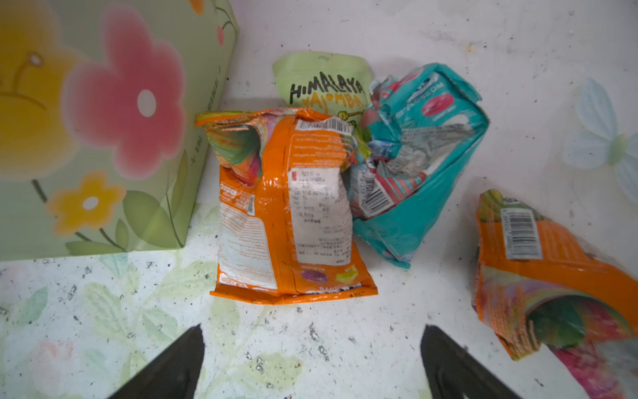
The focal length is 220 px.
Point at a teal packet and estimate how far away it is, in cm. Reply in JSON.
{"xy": [424, 121], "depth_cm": 15.0}
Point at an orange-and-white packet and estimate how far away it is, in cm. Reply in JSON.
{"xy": [289, 254], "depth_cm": 14.5}
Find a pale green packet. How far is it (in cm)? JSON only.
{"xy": [322, 80], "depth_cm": 18.6}
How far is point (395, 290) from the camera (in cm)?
19.5
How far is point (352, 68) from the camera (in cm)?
20.2
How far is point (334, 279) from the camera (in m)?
0.151
